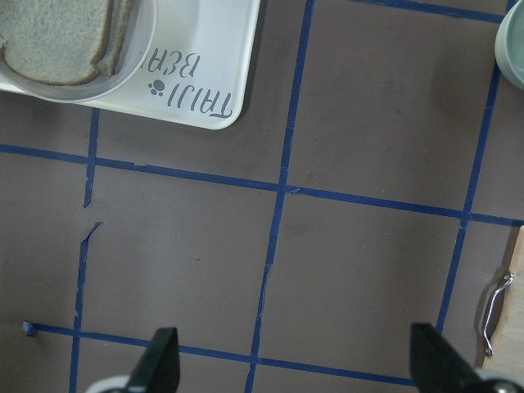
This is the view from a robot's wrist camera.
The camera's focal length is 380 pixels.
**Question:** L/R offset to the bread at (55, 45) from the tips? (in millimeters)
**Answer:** 244 millimeters left

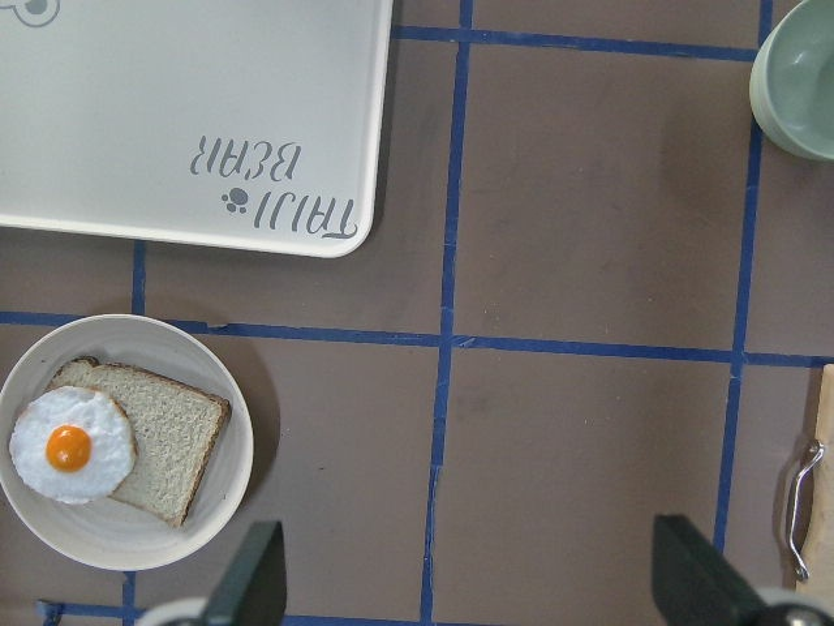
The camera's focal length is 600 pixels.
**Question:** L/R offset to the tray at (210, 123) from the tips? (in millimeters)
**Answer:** 176 millimeters left

